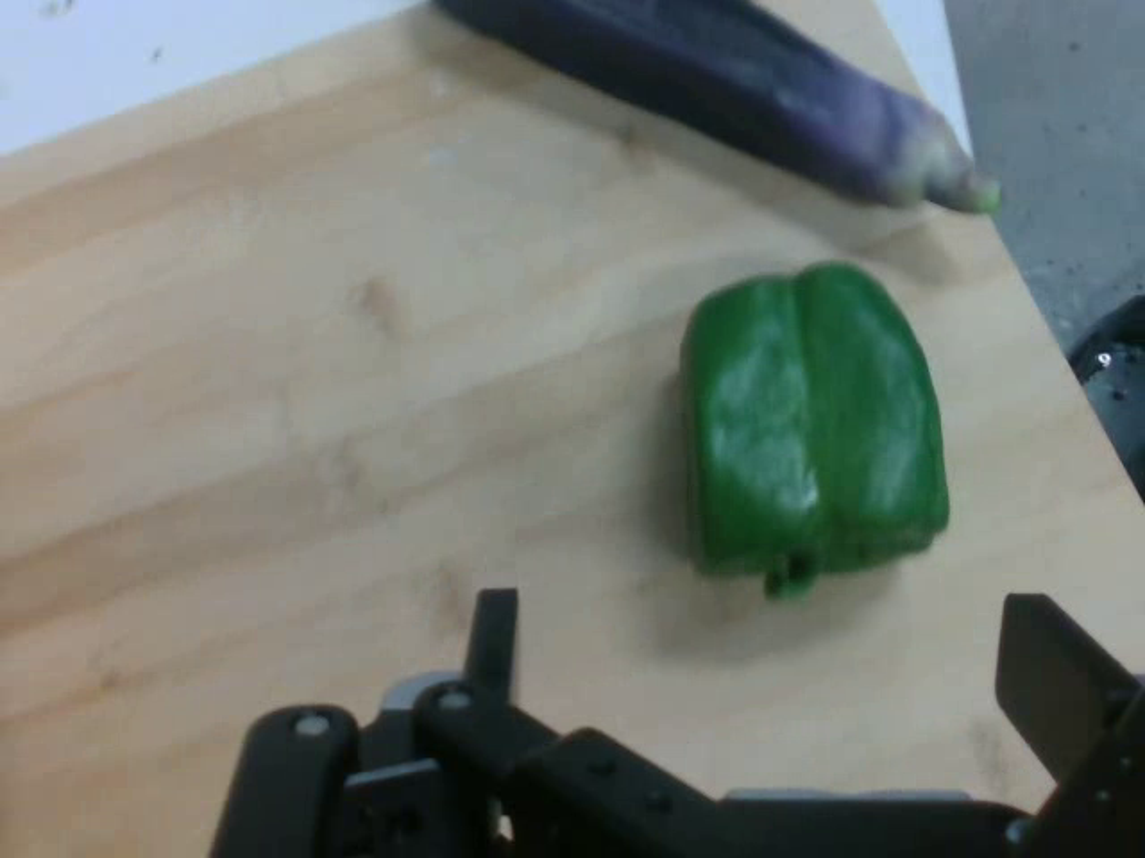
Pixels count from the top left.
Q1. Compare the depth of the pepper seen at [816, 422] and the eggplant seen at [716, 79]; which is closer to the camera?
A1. The pepper sits closer.

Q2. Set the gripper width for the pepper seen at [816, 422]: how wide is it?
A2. 6 cm, roughly.

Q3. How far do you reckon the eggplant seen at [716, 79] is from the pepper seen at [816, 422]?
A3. Around 12 cm.

